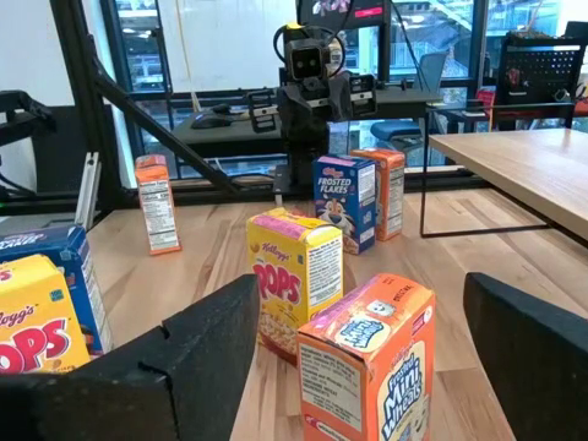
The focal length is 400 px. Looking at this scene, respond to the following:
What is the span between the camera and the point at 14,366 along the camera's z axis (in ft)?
0.865

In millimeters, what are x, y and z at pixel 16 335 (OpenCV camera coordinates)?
(-172, 71, 261)

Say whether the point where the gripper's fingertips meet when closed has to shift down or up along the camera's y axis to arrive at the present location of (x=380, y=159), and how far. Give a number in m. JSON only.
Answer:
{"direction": "up", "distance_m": 0.101}

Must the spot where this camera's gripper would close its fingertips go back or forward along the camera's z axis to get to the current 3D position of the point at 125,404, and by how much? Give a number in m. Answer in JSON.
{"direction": "back", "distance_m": 0.056}

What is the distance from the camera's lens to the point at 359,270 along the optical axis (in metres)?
0.491

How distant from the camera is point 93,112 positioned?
0.701 m

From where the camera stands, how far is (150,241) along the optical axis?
561mm

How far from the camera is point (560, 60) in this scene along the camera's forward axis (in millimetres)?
2069

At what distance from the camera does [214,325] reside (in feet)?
0.255

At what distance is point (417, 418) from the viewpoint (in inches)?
8.81

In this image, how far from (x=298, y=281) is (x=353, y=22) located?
41.74 inches

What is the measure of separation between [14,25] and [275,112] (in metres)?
3.598

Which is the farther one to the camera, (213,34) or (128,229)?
(213,34)

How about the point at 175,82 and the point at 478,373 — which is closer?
the point at 478,373

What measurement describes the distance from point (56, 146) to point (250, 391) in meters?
3.664

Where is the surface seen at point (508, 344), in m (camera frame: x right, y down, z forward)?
(0.045, 0.026, 0.080)

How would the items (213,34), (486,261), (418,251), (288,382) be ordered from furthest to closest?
1. (213,34)
2. (418,251)
3. (486,261)
4. (288,382)

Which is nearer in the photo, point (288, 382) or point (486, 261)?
point (288, 382)

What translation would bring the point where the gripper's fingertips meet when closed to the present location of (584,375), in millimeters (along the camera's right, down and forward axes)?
(26, 6, -49)

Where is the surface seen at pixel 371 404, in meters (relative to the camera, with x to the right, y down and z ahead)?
(0.036, 0.085, 0.179)

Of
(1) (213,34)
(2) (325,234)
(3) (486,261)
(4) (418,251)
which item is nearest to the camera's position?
(2) (325,234)

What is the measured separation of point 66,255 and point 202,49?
3441 millimetres

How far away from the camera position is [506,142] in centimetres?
44.1

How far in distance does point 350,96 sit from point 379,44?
1.035 metres

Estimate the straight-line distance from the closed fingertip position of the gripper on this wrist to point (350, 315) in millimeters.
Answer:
95

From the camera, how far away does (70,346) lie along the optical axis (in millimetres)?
285
